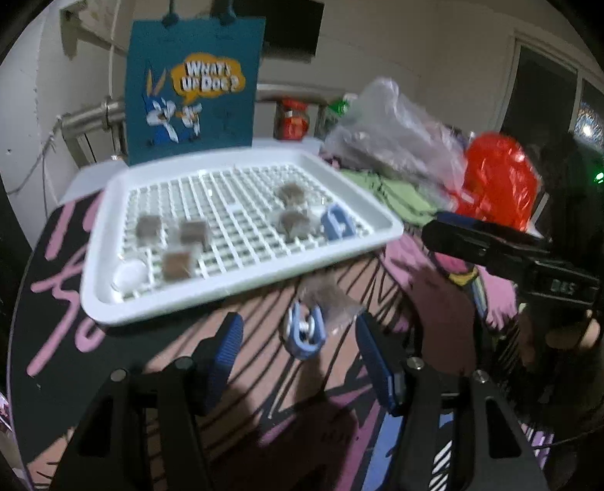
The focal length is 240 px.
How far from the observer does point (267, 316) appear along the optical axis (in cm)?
17.9

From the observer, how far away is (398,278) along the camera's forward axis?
236 millimetres

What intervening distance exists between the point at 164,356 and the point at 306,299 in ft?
0.386

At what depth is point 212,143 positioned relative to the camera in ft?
1.372

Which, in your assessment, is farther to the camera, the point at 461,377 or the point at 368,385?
the point at 368,385

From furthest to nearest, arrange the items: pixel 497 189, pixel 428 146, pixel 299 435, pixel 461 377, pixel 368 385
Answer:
pixel 428 146 → pixel 497 189 → pixel 368 385 → pixel 299 435 → pixel 461 377

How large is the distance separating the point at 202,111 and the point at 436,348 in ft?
1.663

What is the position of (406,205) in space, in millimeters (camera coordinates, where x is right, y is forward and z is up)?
(178, 372, 68)

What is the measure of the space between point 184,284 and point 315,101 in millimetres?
612

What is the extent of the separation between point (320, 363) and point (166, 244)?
0.174m

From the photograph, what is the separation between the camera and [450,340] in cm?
18.1

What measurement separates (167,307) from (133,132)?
1.243 feet

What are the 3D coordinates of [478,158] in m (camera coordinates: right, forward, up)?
(0.355, 0.356, 0.179)

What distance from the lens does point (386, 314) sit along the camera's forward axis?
0.198m

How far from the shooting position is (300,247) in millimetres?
229

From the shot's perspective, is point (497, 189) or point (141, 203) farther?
point (497, 189)

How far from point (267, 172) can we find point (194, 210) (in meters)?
0.142

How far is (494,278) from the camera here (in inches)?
10.47

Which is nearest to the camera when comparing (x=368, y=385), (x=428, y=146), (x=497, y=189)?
(x=368, y=385)

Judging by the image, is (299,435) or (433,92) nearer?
(299,435)

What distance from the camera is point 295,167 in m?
0.385

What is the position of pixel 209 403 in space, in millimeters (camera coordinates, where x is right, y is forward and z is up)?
(-31, 62, -53)

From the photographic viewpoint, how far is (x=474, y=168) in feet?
1.201
